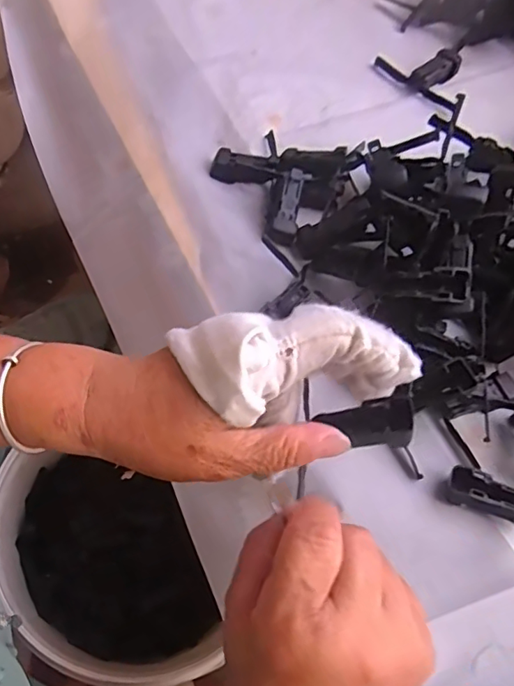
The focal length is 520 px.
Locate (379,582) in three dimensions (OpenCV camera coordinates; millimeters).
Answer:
(44, 96, 204)

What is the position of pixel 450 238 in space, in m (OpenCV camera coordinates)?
(0.103, -0.050, 0.367)

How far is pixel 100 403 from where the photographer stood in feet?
0.746

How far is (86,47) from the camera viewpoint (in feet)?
1.620

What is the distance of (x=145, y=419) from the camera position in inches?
8.58

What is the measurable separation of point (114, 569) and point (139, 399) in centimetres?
37.3

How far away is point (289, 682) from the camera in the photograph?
0.589ft

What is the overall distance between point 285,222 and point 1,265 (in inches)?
25.36

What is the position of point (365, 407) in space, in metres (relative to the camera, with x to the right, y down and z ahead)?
(0.044, 0.036, 0.259)

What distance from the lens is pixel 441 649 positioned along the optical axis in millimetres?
272

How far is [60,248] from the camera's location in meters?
0.998

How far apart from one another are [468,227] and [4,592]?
1.478 ft

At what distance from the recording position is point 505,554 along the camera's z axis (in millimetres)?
311

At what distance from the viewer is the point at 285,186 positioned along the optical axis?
412 mm

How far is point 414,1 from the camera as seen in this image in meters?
0.579

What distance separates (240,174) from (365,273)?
0.131 meters
